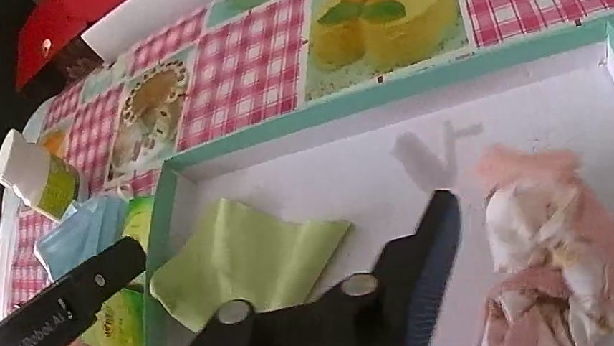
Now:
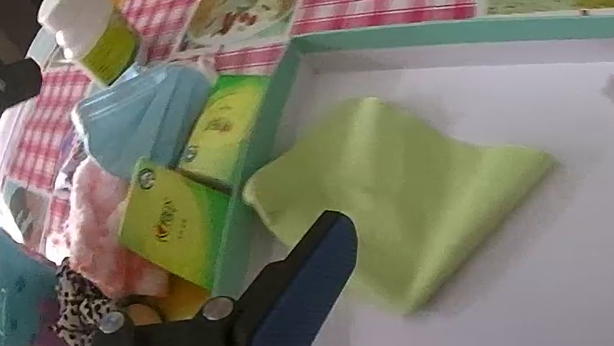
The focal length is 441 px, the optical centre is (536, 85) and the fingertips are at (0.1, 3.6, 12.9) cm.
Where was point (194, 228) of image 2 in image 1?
[127, 323]
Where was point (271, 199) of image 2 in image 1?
[166, 293]
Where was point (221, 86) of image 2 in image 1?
[132, 208]
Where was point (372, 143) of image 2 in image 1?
[226, 236]
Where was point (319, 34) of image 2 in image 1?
[189, 150]
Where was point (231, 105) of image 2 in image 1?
[138, 223]
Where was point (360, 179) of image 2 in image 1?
[222, 267]
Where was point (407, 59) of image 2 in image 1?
[251, 157]
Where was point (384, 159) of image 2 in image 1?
[234, 247]
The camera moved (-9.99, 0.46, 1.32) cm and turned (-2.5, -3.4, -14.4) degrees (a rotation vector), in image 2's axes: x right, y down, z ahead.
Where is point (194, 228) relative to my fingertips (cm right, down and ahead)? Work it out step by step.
Match in image 1: (127, 323)
Lens distortion: too large to triangulate
Depth ≈ 14.8 cm
Right of the camera ≈ -15.6 cm
Down from the camera ≈ 6.5 cm
Offset = (right, down, depth) − fingertips = (-15.6, 6.5, 14.8) − (0.1, 3.6, 12.9) = (-15.7, 2.9, 1.9) cm
Between the fingers? no
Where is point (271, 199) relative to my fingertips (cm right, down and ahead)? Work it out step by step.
Match in image 1: (166, 293)
Lens distortion: too large to triangulate
Depth ≈ 16.1 cm
Right of the camera ≈ -11.4 cm
Down from the camera ≈ 4.9 cm
Offset = (right, down, depth) − fingertips = (-11.4, 4.9, 16.1) − (0.1, 3.6, 12.9) = (-11.5, 1.3, 3.2) cm
Between the fingers? no
